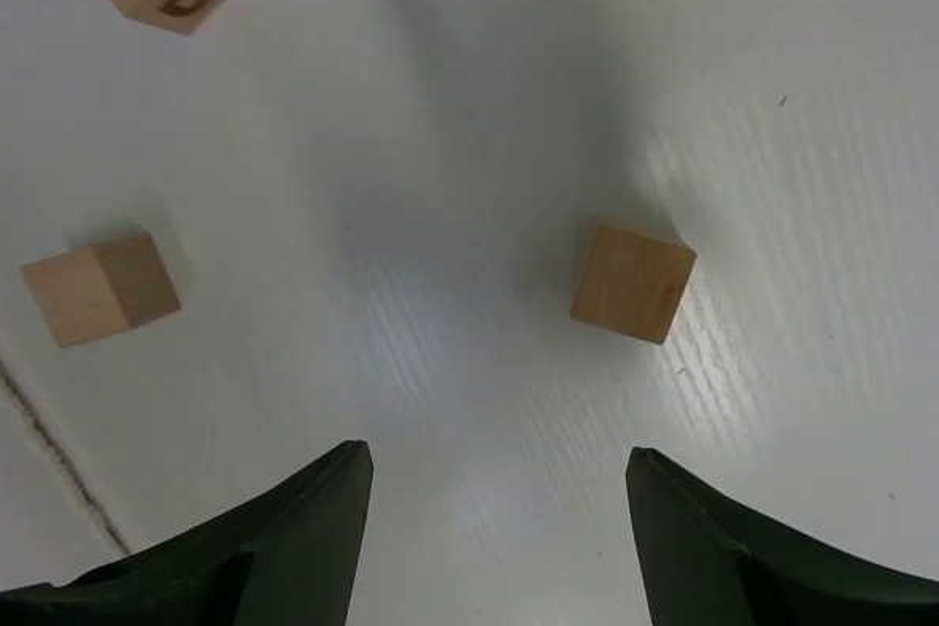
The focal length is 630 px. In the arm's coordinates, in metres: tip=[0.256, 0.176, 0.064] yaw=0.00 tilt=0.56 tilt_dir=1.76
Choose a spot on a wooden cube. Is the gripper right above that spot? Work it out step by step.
Wooden cube: pixel (173, 3)
Spot straight below the gripper: (521, 360)
Gap right in the picture ≈ -0.102 m
Gap up in the picture ≈ 0.113 m
Picture right, in the arm's axes = (cos(yaw), sin(yaw)) = (cos(0.00), sin(0.00)) = (1.000, 0.000)
Picture up, in the arm's axes = (-sin(yaw), cos(yaw)) = (0.000, 1.000)
Move = gap right · picture right + gap up · picture up = -0.102 · (1.000, 0.000) + 0.113 · (0.000, 1.000) = (-0.102, 0.113) m
Goal = tip + move = (0.256, 0.176) + (-0.102, 0.113) = (0.154, 0.289) m
Length of the move = √((-0.102)² + 0.113²) = 0.152 m
Lined up (within 0.02 m)? 0.152 ≥ 0.02, so no
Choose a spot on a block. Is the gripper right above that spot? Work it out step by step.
Block: pixel (100, 289)
Spot straight below the gripper: (521, 360)
Gap right in the picture ≈ -0.137 m
Gap up in the picture ≈ 0.028 m
Picture right, in the arm's axes = (cos(yaw), sin(yaw)) = (cos(0.00), sin(0.00)) = (1.000, 0.000)
Picture up, in the arm's axes = (-sin(yaw), cos(yaw)) = (0.000, 1.000)
Move = gap right · picture right + gap up · picture up = -0.137 · (1.000, 0.000) + 0.028 · (0.000, 1.000) = (-0.137, 0.028) m
Goal = tip + move = (0.256, 0.176) + (-0.137, 0.028) = (0.119, 0.204) m
Length of the move = √((-0.137)² + 0.028²) = 0.140 m
Lined up (within 0.02 m)? 0.140 ≥ 0.02, so no
